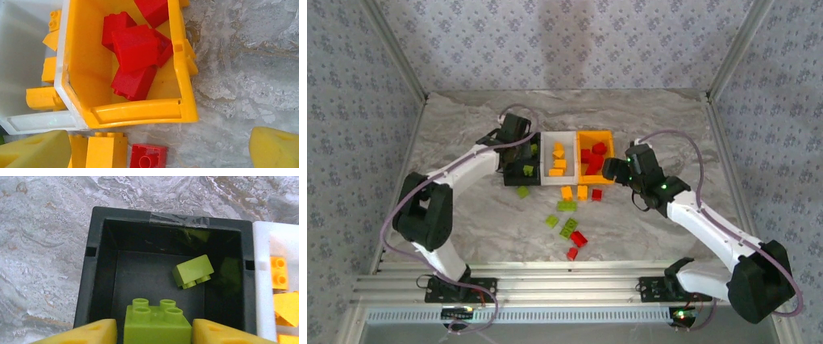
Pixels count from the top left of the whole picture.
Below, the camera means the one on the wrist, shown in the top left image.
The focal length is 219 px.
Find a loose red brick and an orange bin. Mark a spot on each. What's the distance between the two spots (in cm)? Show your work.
Loose red brick: pixel (147, 162), depth ≈ 21.9 cm
Orange bin: pixel (140, 113), depth ≈ 21.3 cm
Difference in the image plane ≈ 5.2 cm
Depth difference = 21.9 - 21.3 = 0.6 cm
Distance = √(difference in the image plane² + depth difference²) = √(5.2² + 0.6²) = 5.2 cm
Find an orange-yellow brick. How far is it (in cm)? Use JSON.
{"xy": [106, 154], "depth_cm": 22.2}
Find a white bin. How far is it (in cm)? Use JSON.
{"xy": [17, 51], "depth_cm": 29.1}
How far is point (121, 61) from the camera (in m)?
0.21
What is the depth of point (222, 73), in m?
0.24
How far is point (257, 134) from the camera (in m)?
0.09
